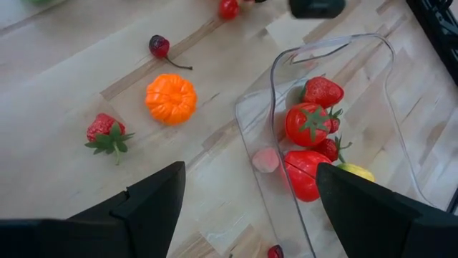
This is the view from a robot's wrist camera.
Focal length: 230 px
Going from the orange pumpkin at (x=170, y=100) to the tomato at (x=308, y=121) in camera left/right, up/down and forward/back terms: 148 millimetres right, 18 millimetres down and 43 millimetres forward.
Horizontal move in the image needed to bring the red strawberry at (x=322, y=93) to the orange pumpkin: left.
